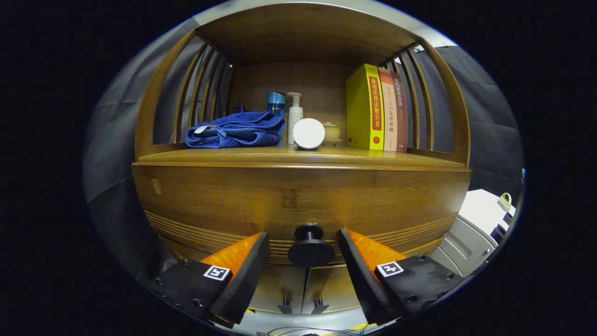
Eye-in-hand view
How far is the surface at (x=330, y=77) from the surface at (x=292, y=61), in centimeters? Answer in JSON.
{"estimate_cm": 19.1}
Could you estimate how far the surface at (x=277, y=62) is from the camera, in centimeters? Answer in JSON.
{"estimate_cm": 49.1}
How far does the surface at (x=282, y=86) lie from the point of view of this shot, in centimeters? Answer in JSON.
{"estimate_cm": 52.9}
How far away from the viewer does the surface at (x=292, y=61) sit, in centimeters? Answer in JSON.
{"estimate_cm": 49.2}
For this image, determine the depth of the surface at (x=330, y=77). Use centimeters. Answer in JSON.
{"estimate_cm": 52.4}
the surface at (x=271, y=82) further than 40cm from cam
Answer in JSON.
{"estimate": true}
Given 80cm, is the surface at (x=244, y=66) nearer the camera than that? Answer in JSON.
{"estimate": true}
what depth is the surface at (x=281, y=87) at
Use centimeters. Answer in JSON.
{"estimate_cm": 53.1}
